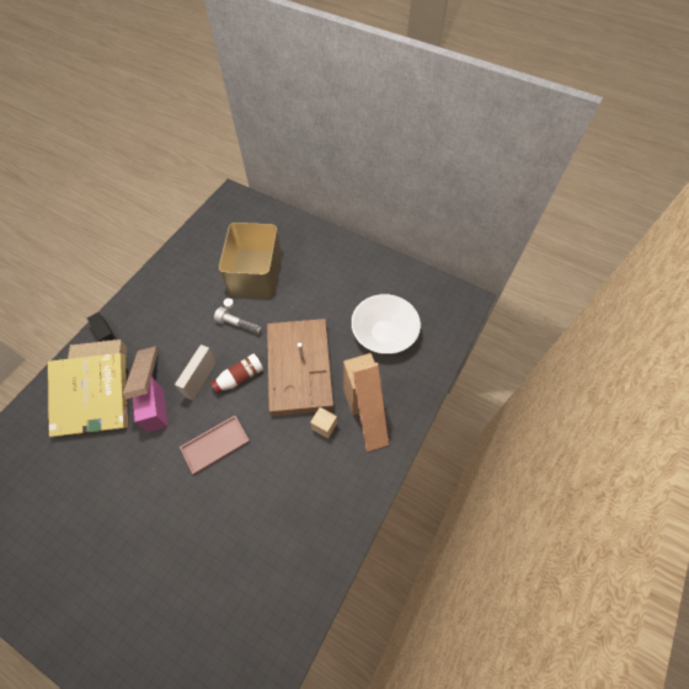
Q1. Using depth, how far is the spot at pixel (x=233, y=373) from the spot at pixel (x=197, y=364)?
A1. roughly 7.8 centimeters

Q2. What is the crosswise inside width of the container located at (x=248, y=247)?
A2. roughly 11.5 centimeters

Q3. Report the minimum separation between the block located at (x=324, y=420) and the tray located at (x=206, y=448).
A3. roughly 13.5 centimeters

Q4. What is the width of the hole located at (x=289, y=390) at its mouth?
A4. roughly 2.3 centimeters

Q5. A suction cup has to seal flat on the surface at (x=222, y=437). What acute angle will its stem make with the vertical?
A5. roughly 0 deg

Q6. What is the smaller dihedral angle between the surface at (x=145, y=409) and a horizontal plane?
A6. roughly 0 deg

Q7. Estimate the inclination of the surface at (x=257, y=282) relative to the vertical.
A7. roughly 0 deg

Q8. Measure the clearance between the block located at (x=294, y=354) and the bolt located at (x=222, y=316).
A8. roughly 1.5 centimeters

